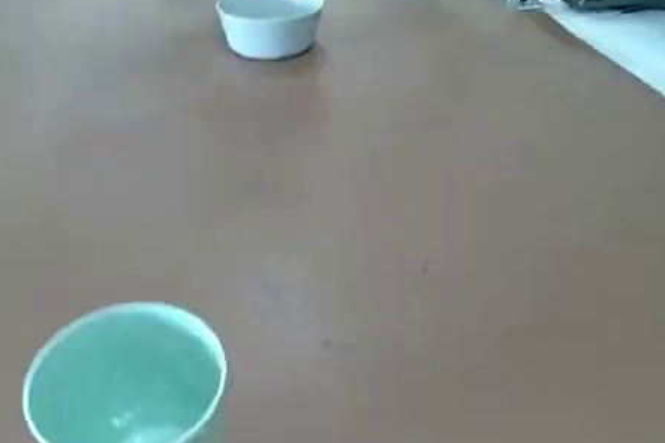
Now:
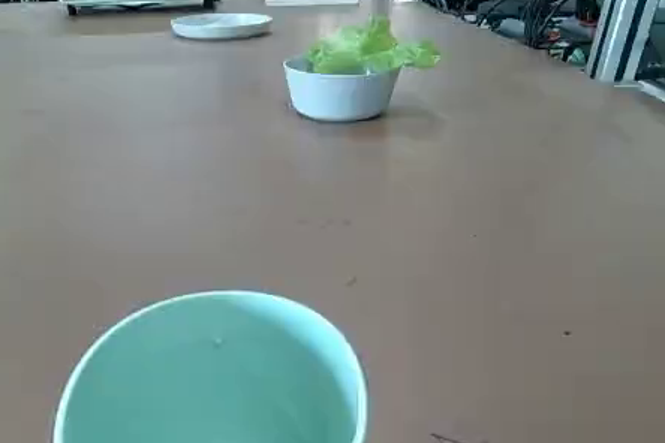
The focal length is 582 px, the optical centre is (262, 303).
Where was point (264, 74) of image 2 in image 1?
[202, 0]
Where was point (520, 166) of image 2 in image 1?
[421, 102]
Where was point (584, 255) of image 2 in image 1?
[455, 188]
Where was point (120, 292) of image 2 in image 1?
[94, 243]
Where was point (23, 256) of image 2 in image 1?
[10, 215]
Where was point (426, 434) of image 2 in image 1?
[318, 339]
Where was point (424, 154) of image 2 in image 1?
[342, 93]
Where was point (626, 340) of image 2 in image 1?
[468, 260]
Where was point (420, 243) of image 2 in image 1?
[329, 184]
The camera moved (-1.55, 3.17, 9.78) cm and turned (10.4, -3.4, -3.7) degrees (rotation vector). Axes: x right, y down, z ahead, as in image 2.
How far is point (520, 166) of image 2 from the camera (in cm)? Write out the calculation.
Match in image 1: (421, 102)
Lens distortion: small
Without the rotation = (421, 102) rotated by (-10.4, 3.4, 3.7) degrees = (460, 223)
Shift in x = 460 - 520 = -60 px
Pixels from centre = 460 - 262 = 198 px
Depth = (focal length * move right - pixels from centre * move ahead) / shift = (582 * (-1.55) - 198 * 9.78) / (-60) = (-902.1 - 1936.44) / (-60) = -2838.54 / (-60) = 47.3 cm
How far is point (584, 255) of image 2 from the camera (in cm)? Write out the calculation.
Match in image 1: (455, 188)
Lens distortion: small
Without the rotation = (455, 188) rotated by (-10.4, 3.4, 3.7) degrees = (494, 308)
Shift in x = 494 - 584 = -90 px
Pixels from centre = 494 - 262 = 232 px
Depth = (focal length * move right - pixels from centre * move ahead) / shift = (582 * (-1.55) - 232 * 9.78) / (-90) = (-902.1 - 2268.96) / (-90) = -3171.06 / (-90) = 35.2 cm
